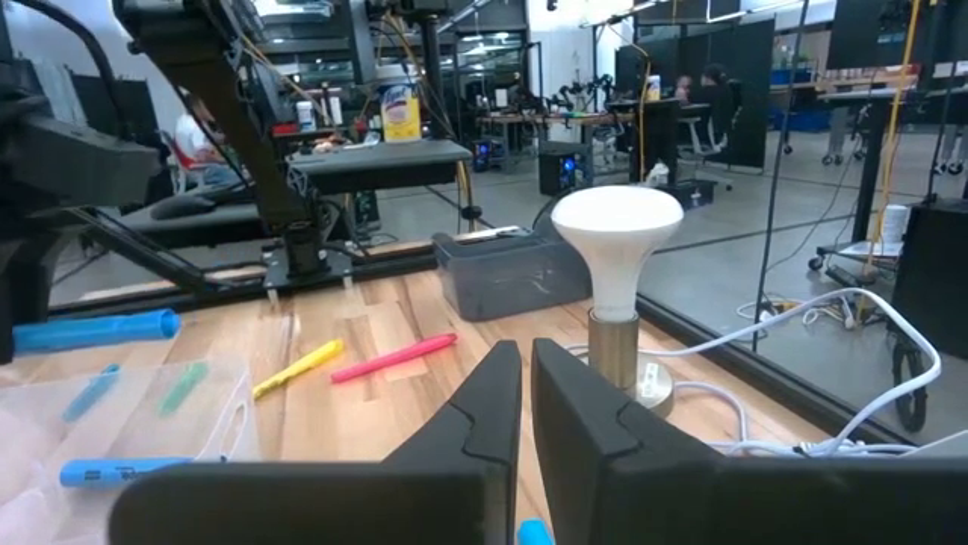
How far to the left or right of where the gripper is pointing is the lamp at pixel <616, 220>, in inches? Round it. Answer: 3 inches to the right, more or less.
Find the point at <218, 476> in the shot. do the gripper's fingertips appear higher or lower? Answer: In the shot, the gripper's fingertips appear higher than the point at <218, 476>.
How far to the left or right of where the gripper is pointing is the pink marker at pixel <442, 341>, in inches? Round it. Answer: 2 inches to the left, more or less.
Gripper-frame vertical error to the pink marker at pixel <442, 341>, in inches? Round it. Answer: It's 8 inches down in the gripper's frame.
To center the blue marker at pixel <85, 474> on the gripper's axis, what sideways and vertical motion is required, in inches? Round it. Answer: Go 12 inches to the left and 8 inches down.
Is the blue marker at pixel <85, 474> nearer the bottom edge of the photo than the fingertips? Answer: Yes.
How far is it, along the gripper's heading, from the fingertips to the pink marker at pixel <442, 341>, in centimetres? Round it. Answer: Still 37 centimetres.
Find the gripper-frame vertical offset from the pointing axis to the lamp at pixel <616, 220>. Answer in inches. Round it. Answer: The TCP, moving up or down in gripper coordinates to center on the lamp at pixel <616, 220>, needs to go 1 inch down.
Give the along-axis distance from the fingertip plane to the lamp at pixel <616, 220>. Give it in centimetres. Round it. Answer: That'd be 23 centimetres.
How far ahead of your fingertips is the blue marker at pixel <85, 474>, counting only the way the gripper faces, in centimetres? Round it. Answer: 18 centimetres forward.
